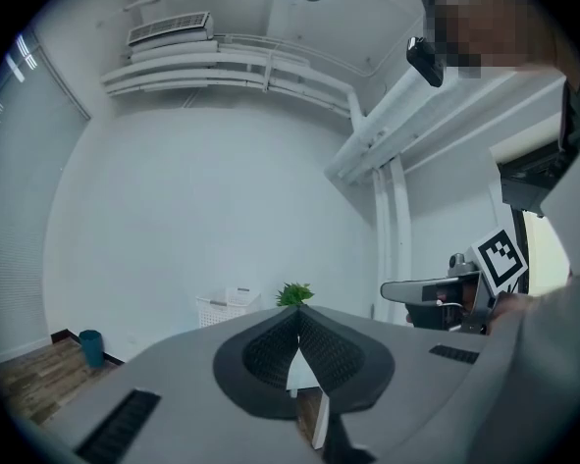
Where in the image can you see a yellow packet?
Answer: Not in frame
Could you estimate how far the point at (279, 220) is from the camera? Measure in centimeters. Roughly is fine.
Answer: 119 cm
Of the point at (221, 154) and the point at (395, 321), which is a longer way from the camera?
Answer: The point at (221, 154)
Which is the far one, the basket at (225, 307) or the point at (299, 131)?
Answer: The point at (299, 131)
